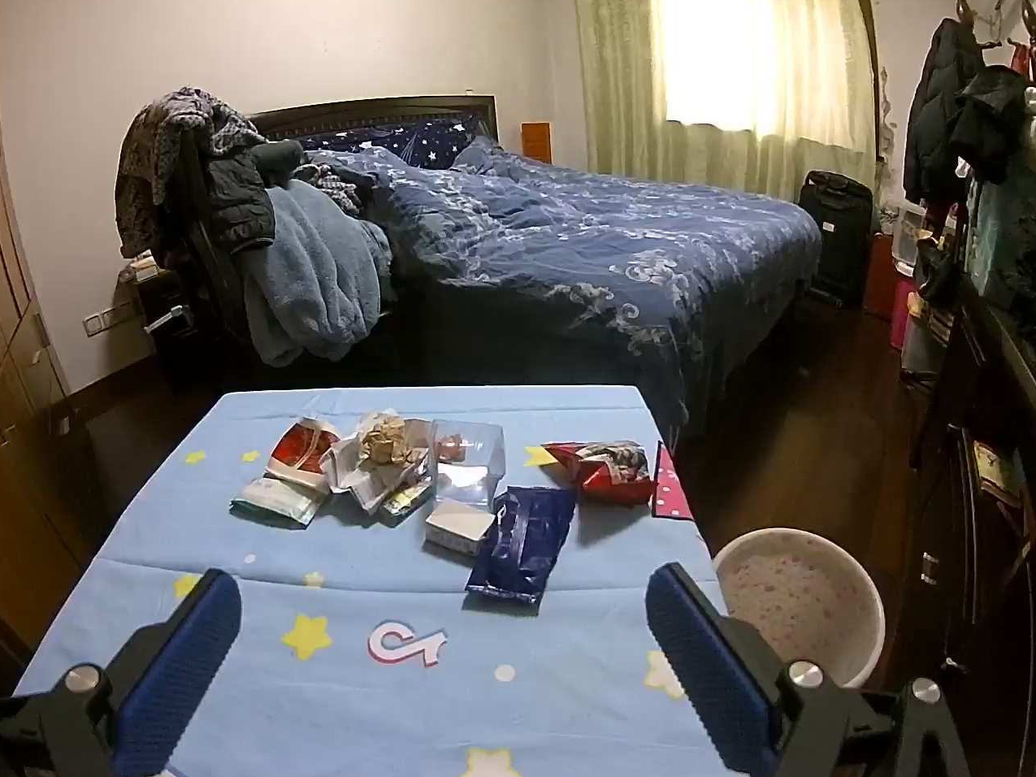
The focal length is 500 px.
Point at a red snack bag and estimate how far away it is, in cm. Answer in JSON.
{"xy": [609, 472], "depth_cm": 40.7}
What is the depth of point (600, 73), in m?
2.79
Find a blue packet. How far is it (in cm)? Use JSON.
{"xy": [519, 549], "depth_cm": 36.7}
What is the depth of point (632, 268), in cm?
79.8
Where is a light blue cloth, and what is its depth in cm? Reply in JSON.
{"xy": [321, 766], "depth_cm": 25.0}
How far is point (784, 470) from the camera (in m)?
1.15
